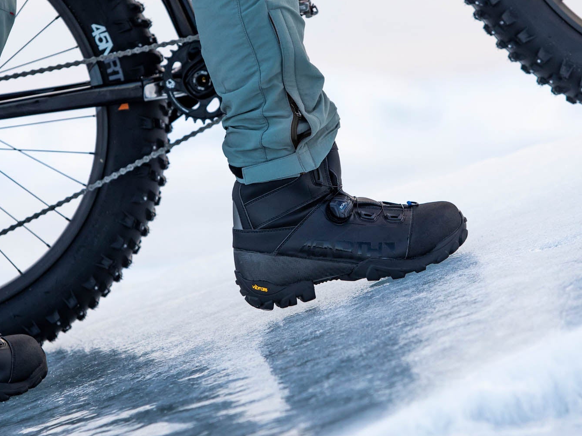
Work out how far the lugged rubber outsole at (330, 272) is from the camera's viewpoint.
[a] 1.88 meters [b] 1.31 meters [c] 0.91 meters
b
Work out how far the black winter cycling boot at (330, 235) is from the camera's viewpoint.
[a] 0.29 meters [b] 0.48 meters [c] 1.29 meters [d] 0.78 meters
c
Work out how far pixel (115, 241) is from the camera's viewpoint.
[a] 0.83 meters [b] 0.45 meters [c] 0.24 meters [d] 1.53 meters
d
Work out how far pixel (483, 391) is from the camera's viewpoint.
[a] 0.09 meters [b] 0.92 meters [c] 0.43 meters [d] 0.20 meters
b
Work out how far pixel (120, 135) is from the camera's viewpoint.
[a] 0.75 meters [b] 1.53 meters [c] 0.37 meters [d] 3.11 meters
b
